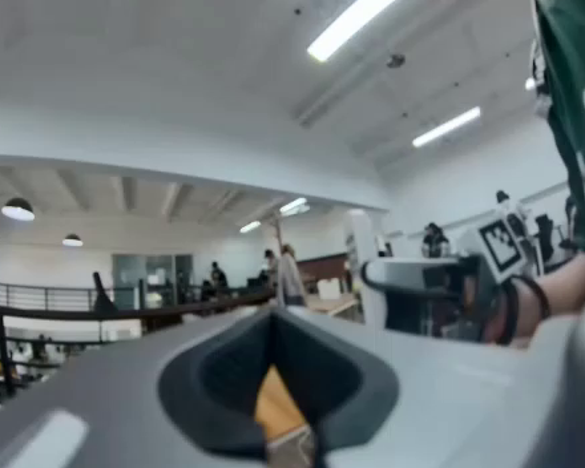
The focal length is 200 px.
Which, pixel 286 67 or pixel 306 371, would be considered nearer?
pixel 306 371

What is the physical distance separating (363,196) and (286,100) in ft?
7.429

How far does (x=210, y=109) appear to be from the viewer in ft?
6.368

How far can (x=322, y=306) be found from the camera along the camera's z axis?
2.191 metres

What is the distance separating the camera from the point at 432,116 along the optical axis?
322.1 cm

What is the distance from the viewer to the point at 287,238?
6.924 metres

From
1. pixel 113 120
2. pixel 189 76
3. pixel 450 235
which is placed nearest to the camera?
pixel 113 120

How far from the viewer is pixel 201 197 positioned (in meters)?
5.627

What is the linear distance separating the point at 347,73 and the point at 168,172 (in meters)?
2.632

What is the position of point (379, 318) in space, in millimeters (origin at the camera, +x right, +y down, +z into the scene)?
(94, 91, 205)

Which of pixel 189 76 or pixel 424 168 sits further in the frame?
pixel 424 168

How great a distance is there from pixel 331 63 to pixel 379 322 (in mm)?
3099

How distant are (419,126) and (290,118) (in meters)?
2.845

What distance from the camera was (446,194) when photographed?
3898 millimetres

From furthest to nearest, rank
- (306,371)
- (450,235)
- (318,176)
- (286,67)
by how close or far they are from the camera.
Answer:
(450,235)
(318,176)
(286,67)
(306,371)

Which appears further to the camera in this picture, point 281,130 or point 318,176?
point 318,176

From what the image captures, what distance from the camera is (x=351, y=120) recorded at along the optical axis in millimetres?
3284

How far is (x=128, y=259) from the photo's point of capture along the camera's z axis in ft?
18.023

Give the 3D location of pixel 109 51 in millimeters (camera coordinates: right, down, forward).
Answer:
(-2025, -2027, 1118)

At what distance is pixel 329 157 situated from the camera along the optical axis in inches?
130.80

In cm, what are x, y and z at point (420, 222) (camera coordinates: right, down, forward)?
(296.7, -19.9, 429.3)

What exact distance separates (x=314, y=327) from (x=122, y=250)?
7.428 meters

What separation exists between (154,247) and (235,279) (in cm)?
318.3
